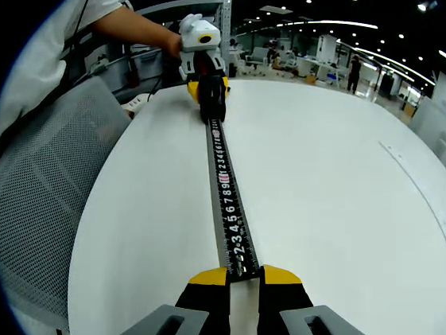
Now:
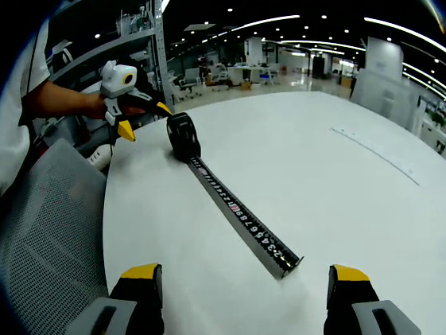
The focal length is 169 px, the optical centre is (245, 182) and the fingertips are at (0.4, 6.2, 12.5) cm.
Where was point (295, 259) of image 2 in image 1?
[254, 266]
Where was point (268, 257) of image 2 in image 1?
[226, 248]
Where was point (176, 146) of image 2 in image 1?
[202, 106]
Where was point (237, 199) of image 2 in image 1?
[232, 170]
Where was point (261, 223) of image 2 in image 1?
[242, 206]
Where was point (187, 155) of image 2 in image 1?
[208, 115]
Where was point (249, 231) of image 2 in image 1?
[221, 210]
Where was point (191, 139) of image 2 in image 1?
[217, 99]
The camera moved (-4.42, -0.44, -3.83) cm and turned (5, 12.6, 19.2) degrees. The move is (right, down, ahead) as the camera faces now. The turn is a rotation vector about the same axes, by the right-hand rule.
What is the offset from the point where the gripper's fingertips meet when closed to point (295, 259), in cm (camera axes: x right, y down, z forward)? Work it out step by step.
In image 1: (254, 266)
Lens distortion: significant, but it mostly cancels in the depth
Corrected for the turn = (254, 266) rotated by (-5, -12.6, -19.2) degrees = (248, 283)
Disparity in x = 248 - 295 = -47 px
Pixels from centre = 248 - 245 = 3 px
Depth = (focal length · move right - pixels from centre · move ahead) / disparity = (169 · (-4.42) - 3 · (-3.83)) / (-47) = (-746.98 - (-11.49)) / (-47) = -735.49 / (-47) = 15.6 cm
Right of the camera ≈ 5.2 cm
Down from the camera ≈ 7.8 cm
From the fingertips = (right, down, depth) - fingertips = (5.2, 7.8, 15.6) - (0.4, 6.2, 12.5) = (4.8, 1.6, 3.1) cm
Is that point where the fingertips would close? no
